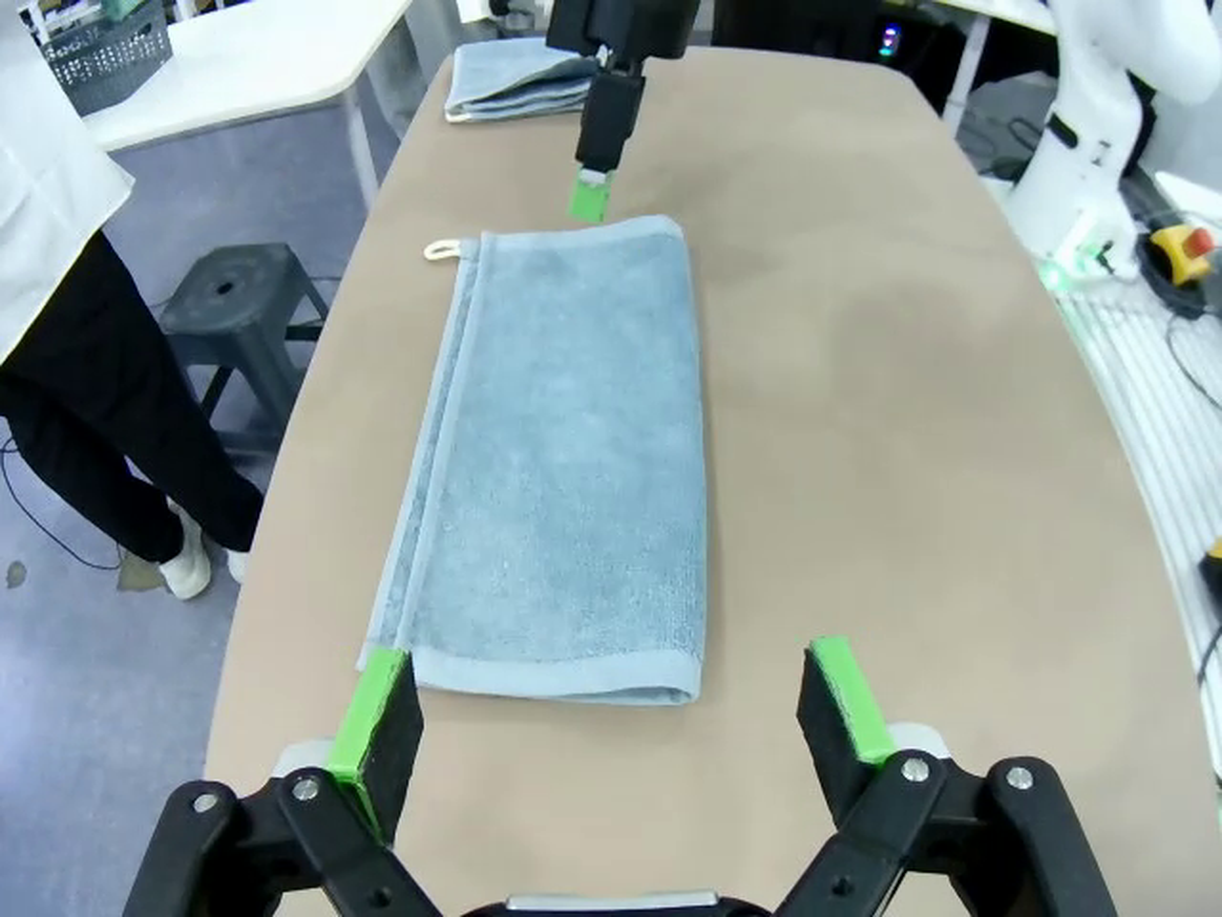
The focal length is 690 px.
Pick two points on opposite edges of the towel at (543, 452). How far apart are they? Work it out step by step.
Real size ≈ 17.2 cm
Endpoints: (419, 444), (703, 464)
Apparent size = √((703 − 419)² + (464 − 444)²) = 285 px
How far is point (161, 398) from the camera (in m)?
0.843
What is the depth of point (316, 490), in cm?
40.2
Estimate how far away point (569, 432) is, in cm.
41.9
